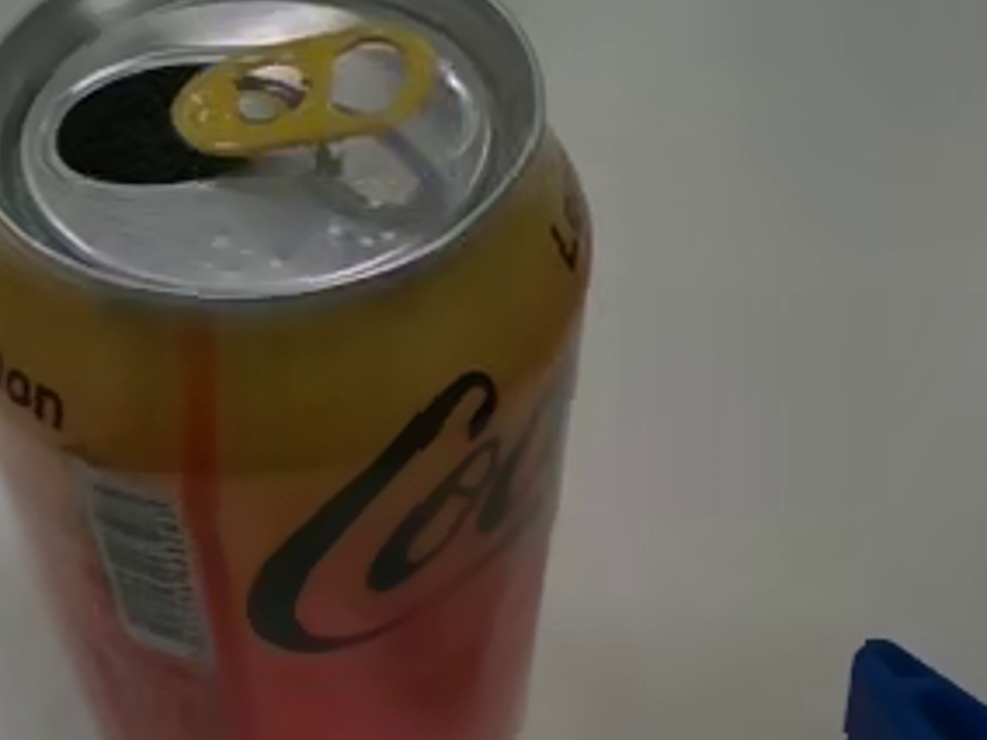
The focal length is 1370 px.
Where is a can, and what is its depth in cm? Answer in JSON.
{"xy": [276, 429], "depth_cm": 11.7}
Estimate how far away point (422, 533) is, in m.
0.132
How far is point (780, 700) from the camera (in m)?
0.220
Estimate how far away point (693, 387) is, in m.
0.264
